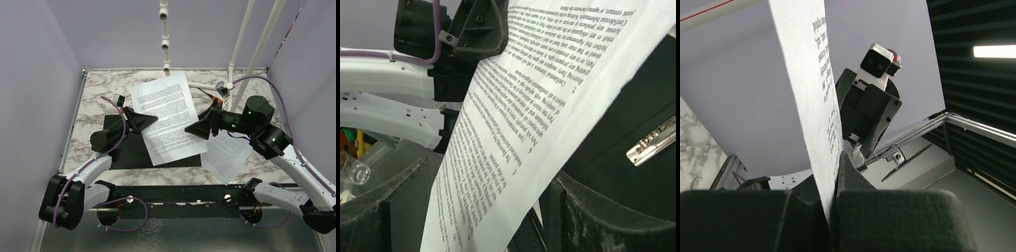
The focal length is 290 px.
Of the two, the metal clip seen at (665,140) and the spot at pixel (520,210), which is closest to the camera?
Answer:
The spot at pixel (520,210)
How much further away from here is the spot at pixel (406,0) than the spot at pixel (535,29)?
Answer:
5.8 inches
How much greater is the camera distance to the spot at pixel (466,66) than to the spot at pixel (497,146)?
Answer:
8.9 inches
